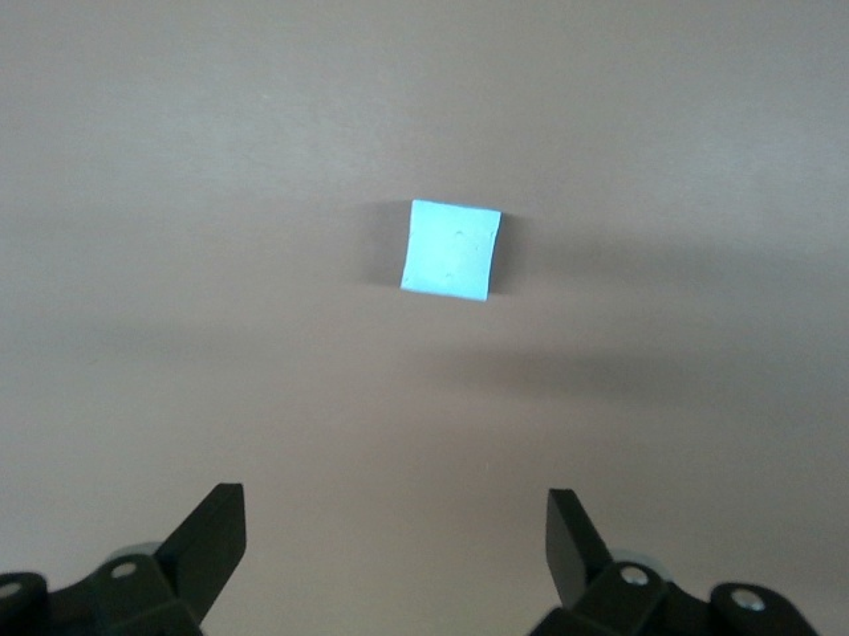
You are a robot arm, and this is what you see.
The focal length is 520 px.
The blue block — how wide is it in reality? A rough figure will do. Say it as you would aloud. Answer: six centimetres
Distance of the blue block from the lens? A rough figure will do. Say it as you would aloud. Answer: thirty-five centimetres
